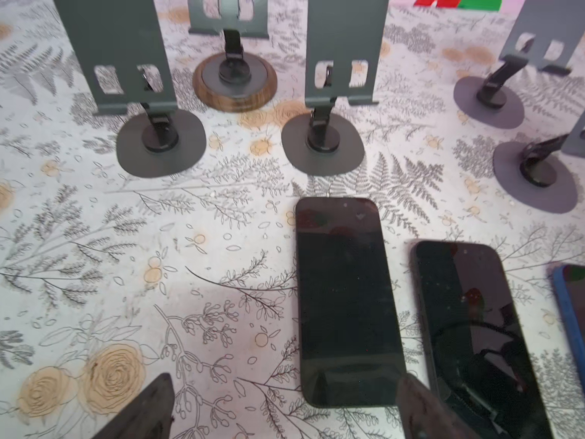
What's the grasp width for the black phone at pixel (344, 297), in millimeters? 72 mm
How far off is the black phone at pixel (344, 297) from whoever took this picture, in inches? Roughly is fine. 7 in
